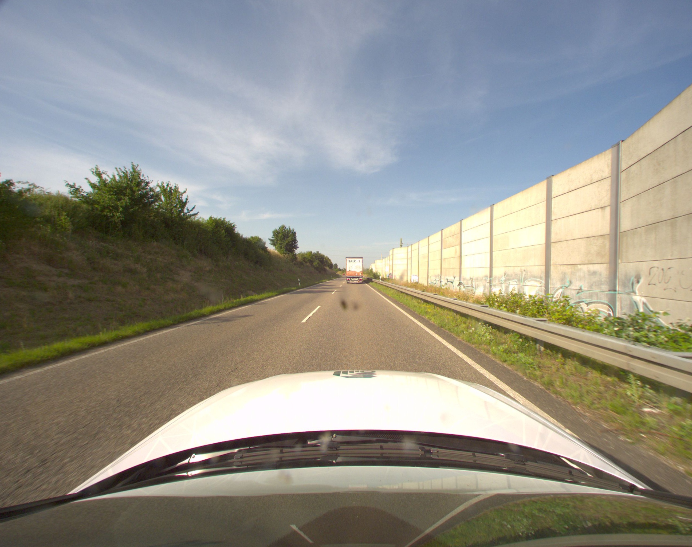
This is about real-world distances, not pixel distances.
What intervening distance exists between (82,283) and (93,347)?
21.9ft

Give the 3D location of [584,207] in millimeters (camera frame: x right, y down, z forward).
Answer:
(9146, -2505, 10125)

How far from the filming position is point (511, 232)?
48.5 feet

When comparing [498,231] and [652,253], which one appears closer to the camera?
[652,253]

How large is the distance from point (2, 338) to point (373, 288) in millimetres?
25271

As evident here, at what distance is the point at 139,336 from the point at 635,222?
14.5m

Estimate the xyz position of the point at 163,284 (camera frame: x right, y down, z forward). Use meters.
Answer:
(-10.21, 0.65, 14.13)

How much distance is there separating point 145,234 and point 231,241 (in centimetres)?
1022

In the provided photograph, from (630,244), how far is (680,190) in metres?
2.29

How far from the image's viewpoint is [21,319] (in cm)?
706

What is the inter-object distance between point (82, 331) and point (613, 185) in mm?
17768

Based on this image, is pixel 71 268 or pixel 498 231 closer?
pixel 71 268

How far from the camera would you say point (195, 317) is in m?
9.16

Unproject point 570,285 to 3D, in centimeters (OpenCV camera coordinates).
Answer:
(908, 55, 1070)

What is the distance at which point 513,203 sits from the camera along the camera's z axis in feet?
48.2

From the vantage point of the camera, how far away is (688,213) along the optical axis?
5997 mm

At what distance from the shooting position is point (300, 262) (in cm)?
6751

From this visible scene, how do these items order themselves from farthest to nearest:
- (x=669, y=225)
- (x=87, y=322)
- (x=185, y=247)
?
(x=185, y=247), (x=87, y=322), (x=669, y=225)

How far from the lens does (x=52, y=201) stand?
12.7 meters

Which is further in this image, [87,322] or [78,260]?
[78,260]

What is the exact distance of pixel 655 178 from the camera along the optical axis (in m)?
7.06

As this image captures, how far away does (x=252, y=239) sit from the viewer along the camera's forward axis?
37508 mm

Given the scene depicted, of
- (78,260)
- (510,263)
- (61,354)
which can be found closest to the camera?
(61,354)
